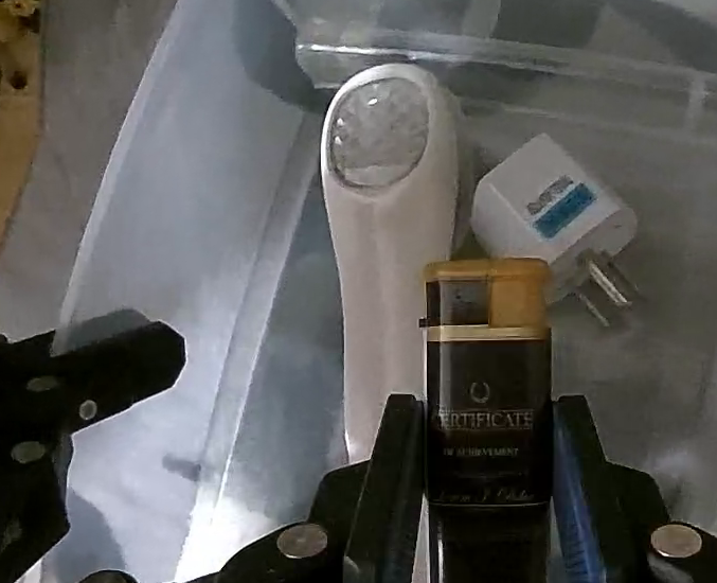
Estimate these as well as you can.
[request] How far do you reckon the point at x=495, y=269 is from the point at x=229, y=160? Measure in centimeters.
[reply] Approximately 11.2 cm.
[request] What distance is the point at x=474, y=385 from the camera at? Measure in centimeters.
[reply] 11.4 cm from the camera.
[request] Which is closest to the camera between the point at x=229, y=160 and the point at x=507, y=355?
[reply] The point at x=507, y=355 is nearer the lens.
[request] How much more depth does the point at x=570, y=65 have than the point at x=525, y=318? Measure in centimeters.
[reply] by 6.9 cm
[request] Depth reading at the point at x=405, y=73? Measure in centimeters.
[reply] It's about 17.3 cm away.
